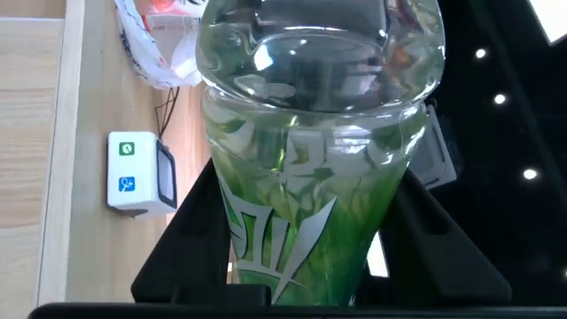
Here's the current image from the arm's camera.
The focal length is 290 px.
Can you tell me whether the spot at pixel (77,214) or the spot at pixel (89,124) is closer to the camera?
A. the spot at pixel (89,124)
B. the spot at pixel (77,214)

B

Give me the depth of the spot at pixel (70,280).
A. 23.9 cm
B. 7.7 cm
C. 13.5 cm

A

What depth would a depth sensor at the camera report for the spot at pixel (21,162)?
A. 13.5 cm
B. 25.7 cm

B

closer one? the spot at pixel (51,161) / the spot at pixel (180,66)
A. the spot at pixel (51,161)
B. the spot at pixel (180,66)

A

